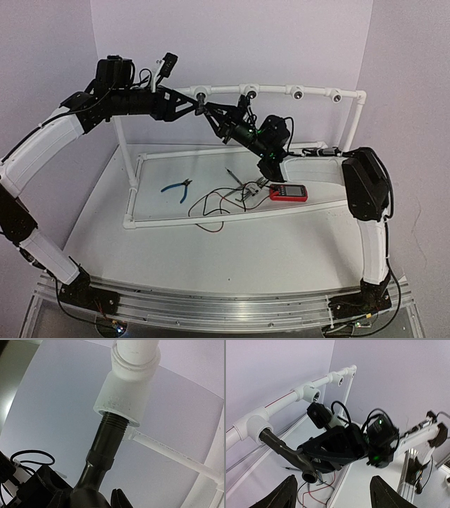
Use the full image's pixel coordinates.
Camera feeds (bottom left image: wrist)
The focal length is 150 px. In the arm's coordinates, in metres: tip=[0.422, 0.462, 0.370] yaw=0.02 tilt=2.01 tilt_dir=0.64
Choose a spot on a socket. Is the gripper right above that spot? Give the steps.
Socket: pixel (123, 402)
Where the gripper would land: (90, 497)
Error right in the image ≈ 0.058 m
Error up in the image ≈ -0.031 m (measured parallel to the ground, though from here the point appears above the landing spot)
Image right, in the arm's axes = (cos(yaw), sin(yaw)) = (cos(0.02), sin(0.02)) = (1.000, 0.020)
Image up, in the arm's axes = (-sin(yaw), cos(yaw)) = (-0.020, 1.000)
Move = error right × image right + error up × image up = 0.058 × (1.000, 0.020) + (-0.031) × (-0.020, 1.000) = (0.059, -0.030) m
New position = tip + move = (0.422, 0.462) + (0.059, -0.030) = (0.481, 0.432) m
Distance to move = √(0.059² + (-0.030)²) = 0.066 m
Lined up (within 0.02 m)? 0.066 ≥ 0.02, so no
